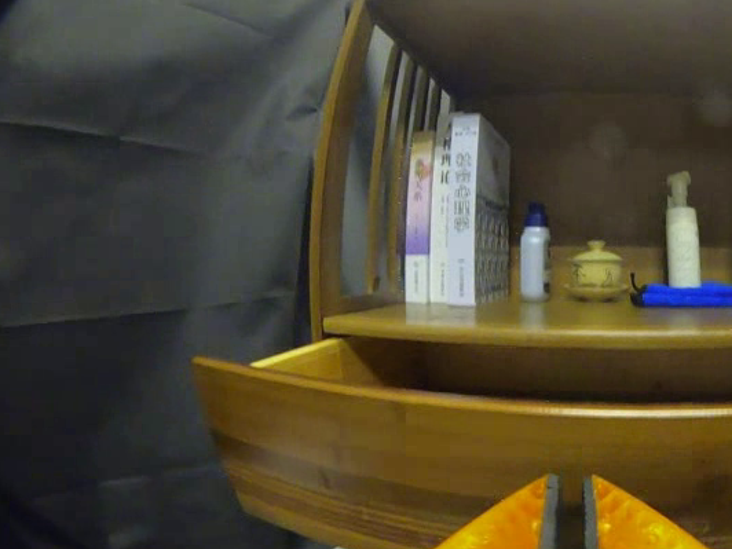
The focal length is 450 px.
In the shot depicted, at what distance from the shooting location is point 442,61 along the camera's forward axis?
1.836 feet

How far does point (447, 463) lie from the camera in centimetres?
17.4

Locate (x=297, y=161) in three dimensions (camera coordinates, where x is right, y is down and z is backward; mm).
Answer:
(-190, -311, -1101)

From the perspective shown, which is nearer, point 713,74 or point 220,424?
point 220,424

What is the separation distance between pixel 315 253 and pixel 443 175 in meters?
0.22

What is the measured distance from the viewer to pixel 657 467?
128 mm

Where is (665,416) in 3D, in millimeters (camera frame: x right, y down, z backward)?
(102, 61, -127)

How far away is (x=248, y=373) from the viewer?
23.0cm

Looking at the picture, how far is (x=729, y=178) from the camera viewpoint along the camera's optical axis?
49.6cm

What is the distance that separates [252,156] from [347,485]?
0.99 m

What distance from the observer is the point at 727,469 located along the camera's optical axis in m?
0.11

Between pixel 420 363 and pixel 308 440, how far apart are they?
31.6 centimetres

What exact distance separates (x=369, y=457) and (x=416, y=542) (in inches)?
2.25

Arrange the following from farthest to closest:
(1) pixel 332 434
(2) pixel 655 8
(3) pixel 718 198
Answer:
(3) pixel 718 198, (2) pixel 655 8, (1) pixel 332 434

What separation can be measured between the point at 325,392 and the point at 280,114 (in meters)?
1.06

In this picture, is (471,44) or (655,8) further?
(471,44)

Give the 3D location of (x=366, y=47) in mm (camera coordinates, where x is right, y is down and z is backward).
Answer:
(-26, -274, -437)

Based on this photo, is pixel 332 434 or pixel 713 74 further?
pixel 713 74

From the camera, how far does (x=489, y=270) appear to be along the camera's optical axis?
0.55 metres

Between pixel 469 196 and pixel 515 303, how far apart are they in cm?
15.4

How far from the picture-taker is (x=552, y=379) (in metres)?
0.45

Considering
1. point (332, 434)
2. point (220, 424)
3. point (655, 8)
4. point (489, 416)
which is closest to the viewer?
point (489, 416)

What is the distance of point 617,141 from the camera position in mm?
581
